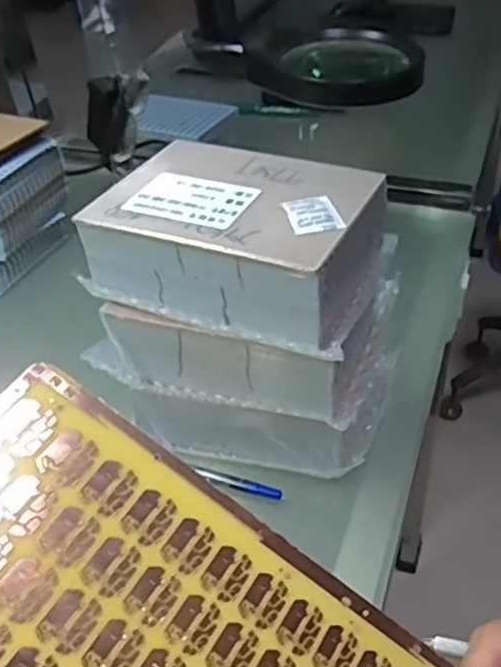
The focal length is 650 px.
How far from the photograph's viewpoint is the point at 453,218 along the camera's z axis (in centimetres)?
72.5

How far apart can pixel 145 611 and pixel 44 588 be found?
3.3cm

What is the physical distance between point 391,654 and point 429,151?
1307mm

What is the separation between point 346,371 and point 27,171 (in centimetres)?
39.0

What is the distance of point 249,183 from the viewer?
1.389 ft

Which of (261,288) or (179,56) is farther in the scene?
(179,56)

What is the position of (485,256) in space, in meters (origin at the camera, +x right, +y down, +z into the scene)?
(0.663, -0.213, 1.813)

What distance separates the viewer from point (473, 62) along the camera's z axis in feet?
4.157

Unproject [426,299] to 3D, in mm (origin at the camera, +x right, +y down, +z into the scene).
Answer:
(166, -31, 609)

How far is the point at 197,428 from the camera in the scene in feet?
1.491

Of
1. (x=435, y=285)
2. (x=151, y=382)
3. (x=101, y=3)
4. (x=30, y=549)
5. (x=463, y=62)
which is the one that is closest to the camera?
(x=30, y=549)

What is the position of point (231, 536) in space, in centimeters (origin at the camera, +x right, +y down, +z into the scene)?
(-0.7, 7.5, 23.4)

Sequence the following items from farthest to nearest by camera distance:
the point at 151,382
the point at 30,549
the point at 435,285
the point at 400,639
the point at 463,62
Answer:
the point at 463,62, the point at 435,285, the point at 151,382, the point at 400,639, the point at 30,549

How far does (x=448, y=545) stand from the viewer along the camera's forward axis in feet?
4.125

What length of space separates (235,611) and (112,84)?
2.018 feet

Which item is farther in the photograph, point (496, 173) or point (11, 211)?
point (496, 173)

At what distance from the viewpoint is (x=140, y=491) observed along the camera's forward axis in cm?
23.2

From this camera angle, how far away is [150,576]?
22.0cm

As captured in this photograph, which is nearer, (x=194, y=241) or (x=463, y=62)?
(x=194, y=241)

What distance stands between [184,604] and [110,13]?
890 mm

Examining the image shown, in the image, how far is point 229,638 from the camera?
217 mm

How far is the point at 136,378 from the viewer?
445 millimetres

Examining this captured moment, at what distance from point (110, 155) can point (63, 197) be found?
80 mm
